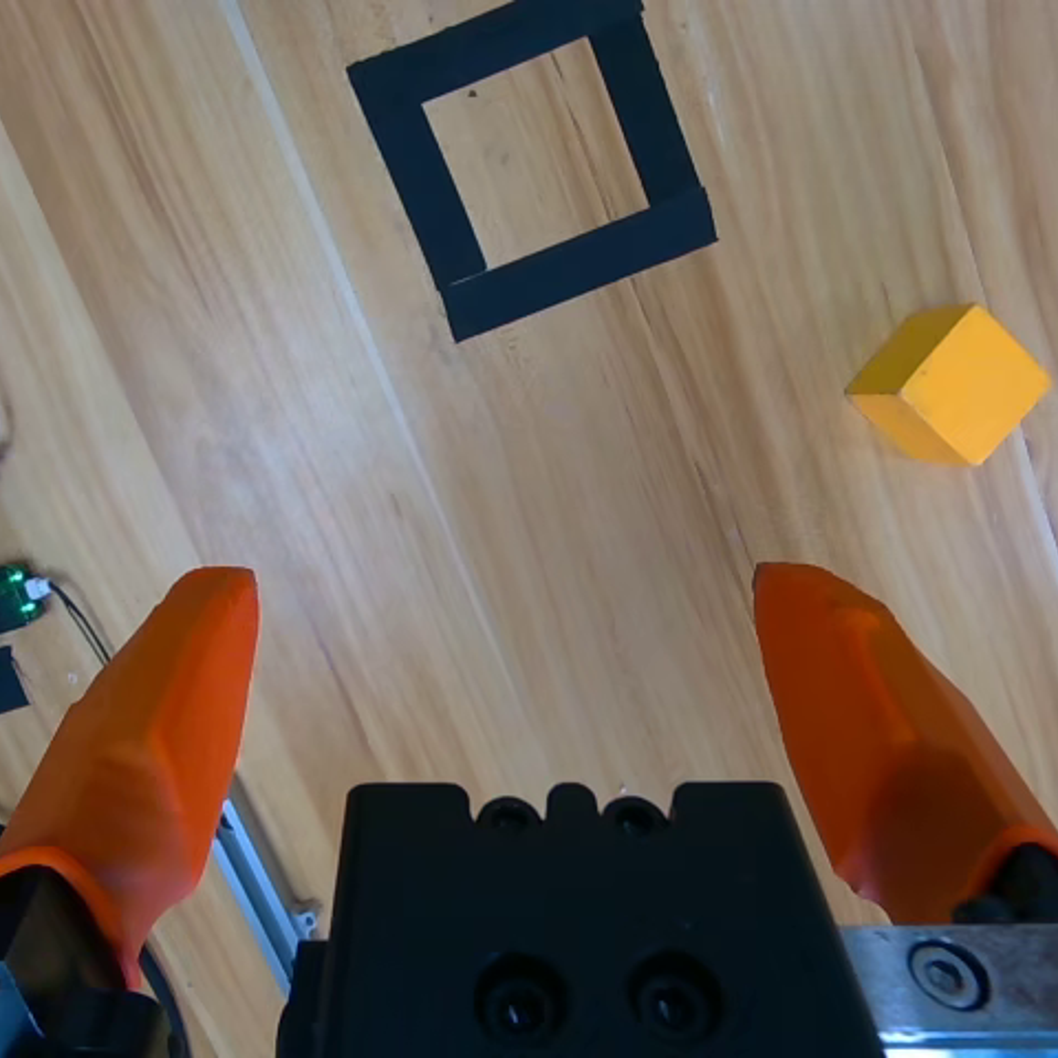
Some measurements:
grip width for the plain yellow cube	51 millimeters
